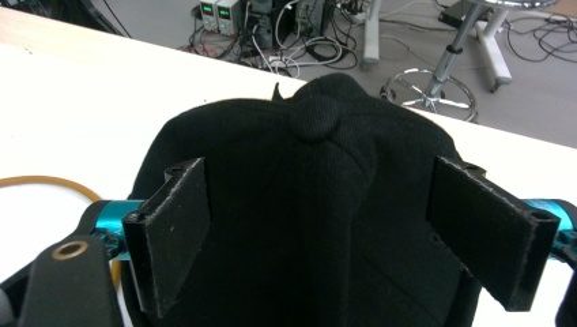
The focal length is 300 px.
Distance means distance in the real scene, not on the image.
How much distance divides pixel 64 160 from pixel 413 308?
9.64 inches

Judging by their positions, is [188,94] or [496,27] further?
[496,27]

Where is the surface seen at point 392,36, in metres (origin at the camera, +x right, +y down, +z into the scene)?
(0.572, -0.697, 1.619)

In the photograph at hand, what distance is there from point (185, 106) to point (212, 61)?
0.094 m

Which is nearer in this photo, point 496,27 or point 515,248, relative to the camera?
point 515,248

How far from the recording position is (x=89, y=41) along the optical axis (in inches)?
13.31

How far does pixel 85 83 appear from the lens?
0.271 meters

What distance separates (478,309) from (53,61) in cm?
40.3

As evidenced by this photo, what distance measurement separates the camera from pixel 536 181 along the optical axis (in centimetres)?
23.4

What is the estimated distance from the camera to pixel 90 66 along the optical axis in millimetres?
309

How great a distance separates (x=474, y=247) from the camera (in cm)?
8.0

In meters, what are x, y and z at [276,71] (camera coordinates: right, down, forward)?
(-0.053, -0.422, 1.367)

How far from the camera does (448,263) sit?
0.122 meters

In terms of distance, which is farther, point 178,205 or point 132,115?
point 132,115

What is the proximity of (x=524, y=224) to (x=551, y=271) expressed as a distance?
167mm

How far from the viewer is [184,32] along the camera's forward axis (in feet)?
5.225

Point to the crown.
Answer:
(320, 230)

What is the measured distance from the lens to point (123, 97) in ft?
0.854
